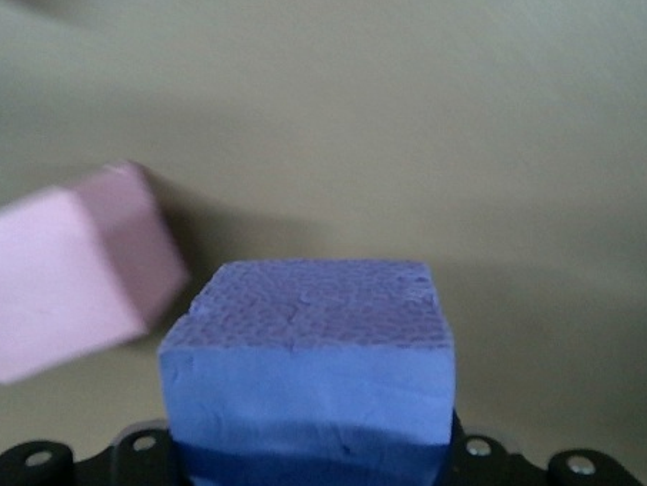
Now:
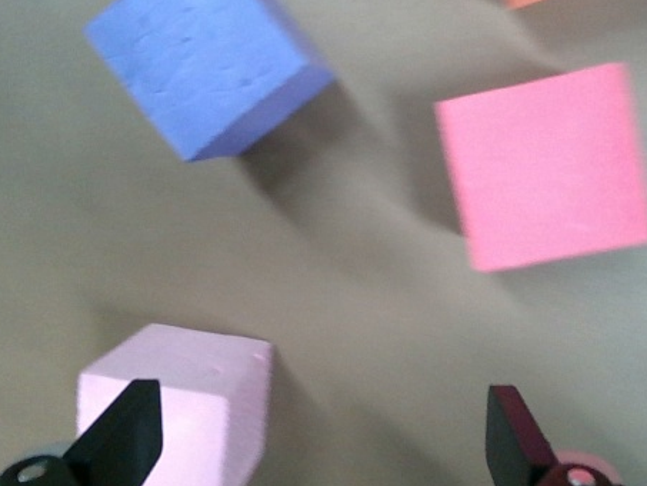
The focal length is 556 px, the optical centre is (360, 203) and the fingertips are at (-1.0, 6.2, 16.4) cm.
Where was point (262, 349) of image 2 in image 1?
[121, 165]
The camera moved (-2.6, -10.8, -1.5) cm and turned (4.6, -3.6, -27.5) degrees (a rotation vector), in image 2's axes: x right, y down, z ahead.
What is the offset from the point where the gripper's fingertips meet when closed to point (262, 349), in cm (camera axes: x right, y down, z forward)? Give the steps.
Same point in image 1: (121, 165)
Lens distortion: small
Corrected for the turn = (121, 165) rotated by (-4.6, 3.6, 27.5) degrees = (195, 114)
Disparity in y = 114 - 349 = -235 px
Pixels from centre = 114 - 203 = -89 px
Depth = (focal length × move down - pixels from centre × move ahead) / disparity = (556 × (-10.8) - (-89) × (-1.5)) / (-235) = (-6004.8 - 133.5) / (-235) = -6138.3 / (-235) = 26.1 cm
Right of the camera = (x - centre x) × depth / focal length = (262 - 360) × 26.1 / 556 = -4.6 cm
Down from the camera = (y - centre y) × depth / focal length = (349 - 203) × 26.1 / 556 = 6.9 cm
Offset = (right, down, depth) - fingertips = (-4.6, 6.9, 26.1) - (-1.0, 6.2, 16.4) = (-3.6, 0.7, 9.7) cm
Would closing now pinch that exact spot? no
